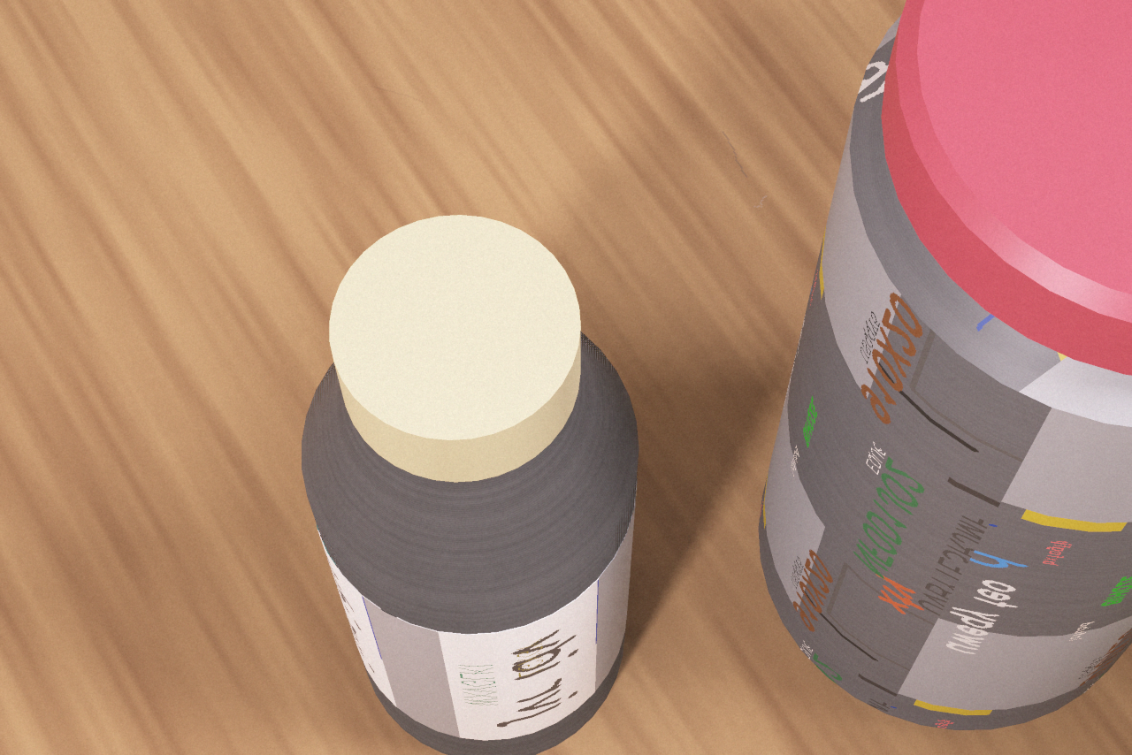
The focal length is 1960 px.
pixel (482,378) camera depth	9.1 in
estimated 3D distance, the bottle @ (474,487) to pixel (563,305)	1.0 in
depth order pixel (431,674) vs the bottle @ (474,487) - farther	pixel (431,674)
